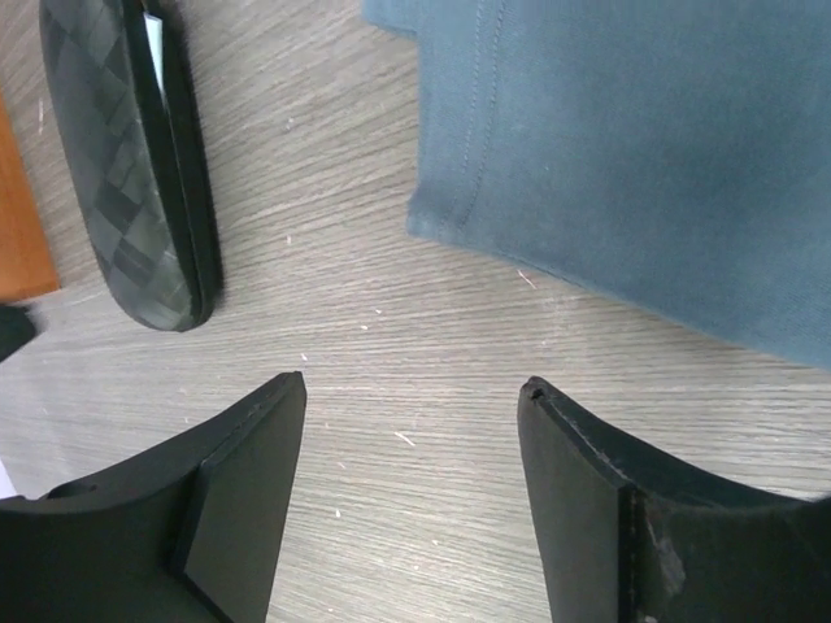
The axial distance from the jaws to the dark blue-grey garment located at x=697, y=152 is 3.5 cm.
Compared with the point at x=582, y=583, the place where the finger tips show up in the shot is higher.
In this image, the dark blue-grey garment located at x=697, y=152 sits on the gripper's right.
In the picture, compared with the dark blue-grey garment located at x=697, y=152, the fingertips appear lower.
